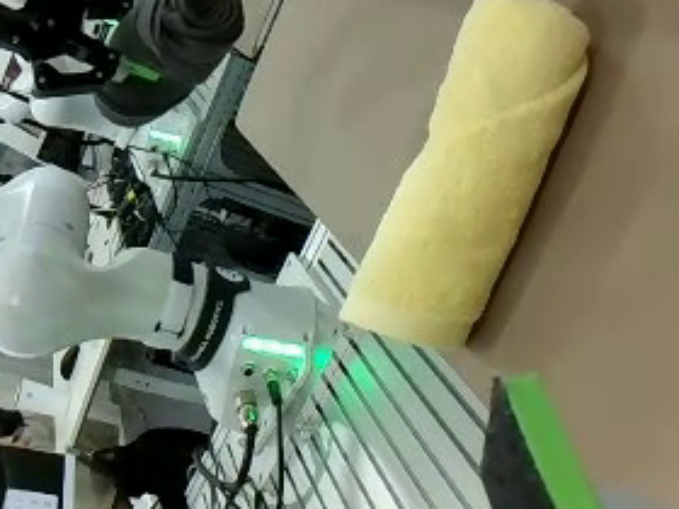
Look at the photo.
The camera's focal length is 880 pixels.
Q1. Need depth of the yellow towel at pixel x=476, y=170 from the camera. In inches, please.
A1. 19

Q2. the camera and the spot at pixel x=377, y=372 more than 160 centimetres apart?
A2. No

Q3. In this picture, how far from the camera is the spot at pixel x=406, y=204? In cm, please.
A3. 51

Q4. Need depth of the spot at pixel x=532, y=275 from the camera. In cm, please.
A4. 51

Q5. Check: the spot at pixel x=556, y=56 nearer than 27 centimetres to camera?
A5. No

